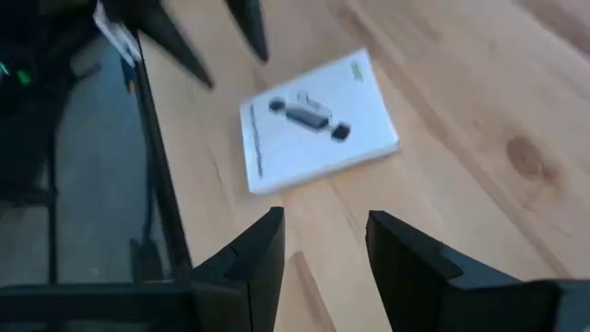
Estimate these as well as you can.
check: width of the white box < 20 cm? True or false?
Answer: True.
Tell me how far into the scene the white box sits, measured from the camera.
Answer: ~22.7 cm.
